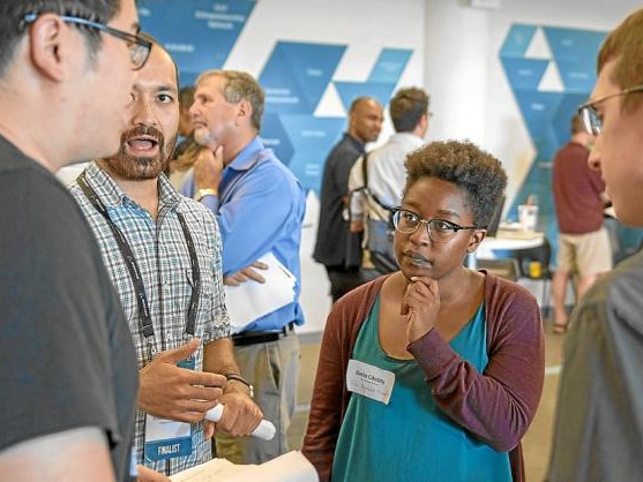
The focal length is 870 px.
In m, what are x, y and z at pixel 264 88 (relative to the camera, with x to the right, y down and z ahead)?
(-0.43, -1.17, 6.65)

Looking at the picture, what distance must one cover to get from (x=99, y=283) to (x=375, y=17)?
659 cm

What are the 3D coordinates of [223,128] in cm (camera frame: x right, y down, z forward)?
(-37, -42, 327)

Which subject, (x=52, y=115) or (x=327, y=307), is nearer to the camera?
(x=52, y=115)

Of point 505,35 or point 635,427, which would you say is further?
point 505,35

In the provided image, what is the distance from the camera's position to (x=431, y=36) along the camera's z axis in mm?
7257

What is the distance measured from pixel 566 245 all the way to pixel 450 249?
5.86 meters

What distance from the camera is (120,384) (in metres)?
0.92

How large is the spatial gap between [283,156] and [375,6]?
151cm

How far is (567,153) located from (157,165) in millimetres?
5866

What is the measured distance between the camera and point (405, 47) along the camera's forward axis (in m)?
7.31

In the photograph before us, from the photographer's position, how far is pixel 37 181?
0.82m

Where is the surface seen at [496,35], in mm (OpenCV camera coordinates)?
(1575, -1849, 7809)

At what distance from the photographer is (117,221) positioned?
73.6 inches

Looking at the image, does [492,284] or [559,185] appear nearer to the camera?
[492,284]

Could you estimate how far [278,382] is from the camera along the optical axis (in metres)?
3.11

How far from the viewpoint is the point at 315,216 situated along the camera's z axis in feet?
22.9

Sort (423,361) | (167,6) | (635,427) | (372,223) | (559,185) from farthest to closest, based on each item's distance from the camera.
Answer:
(559,185) > (167,6) > (372,223) > (423,361) > (635,427)

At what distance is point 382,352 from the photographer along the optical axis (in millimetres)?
1828

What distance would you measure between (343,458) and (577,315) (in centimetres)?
103

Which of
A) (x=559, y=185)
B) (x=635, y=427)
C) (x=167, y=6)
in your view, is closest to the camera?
(x=635, y=427)

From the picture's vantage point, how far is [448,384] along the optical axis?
5.54ft

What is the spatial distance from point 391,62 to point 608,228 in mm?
2728
